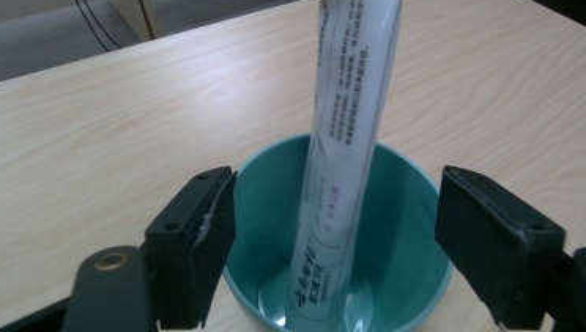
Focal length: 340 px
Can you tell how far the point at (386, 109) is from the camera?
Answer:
31.0 cm.
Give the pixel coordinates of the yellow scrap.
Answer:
I don't see the yellow scrap anywhere in the frame.
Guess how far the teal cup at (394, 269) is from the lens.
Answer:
16.9 cm.
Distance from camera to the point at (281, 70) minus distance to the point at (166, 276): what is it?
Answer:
27.0 cm.
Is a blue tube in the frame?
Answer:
No.
